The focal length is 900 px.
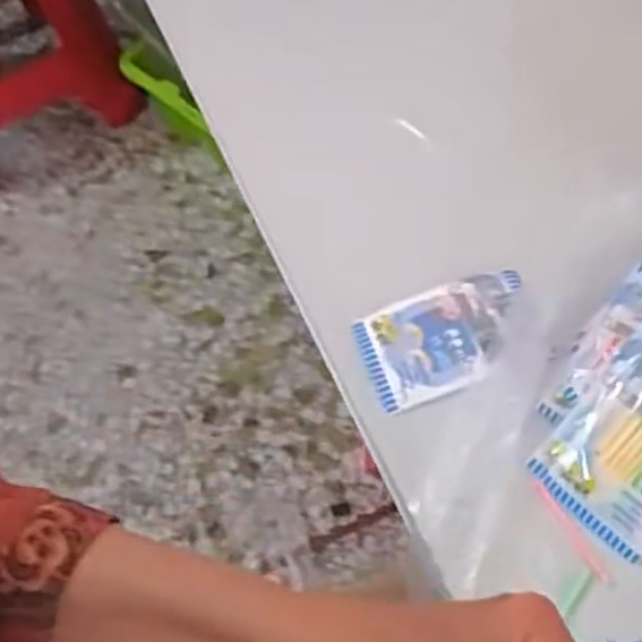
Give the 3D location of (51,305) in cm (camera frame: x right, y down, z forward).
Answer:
(-37.7, -2.1, 135.6)

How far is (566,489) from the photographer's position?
1.517ft

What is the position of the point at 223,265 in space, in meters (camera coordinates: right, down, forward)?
(-0.135, -0.079, 1.341)

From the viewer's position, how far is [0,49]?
5.236 ft

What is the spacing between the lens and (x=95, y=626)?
35.7cm

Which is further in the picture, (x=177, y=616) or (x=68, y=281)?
(x=68, y=281)

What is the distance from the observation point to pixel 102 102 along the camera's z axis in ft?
4.68

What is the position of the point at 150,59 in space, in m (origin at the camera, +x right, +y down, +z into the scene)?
(-0.238, -0.373, 1.346)

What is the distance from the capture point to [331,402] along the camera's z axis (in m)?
1.23

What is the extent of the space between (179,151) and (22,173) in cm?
24.7

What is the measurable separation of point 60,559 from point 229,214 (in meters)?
1.06

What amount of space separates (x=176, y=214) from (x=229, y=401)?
0.32 metres

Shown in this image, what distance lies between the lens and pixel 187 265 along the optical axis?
135.6 centimetres

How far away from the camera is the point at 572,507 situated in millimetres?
459

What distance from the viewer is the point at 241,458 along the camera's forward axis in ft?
3.96

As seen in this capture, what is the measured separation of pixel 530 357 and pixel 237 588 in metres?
0.23

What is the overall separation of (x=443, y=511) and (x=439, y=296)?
13.3 cm

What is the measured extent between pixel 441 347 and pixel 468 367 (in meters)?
0.02

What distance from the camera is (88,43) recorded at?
4.616 ft
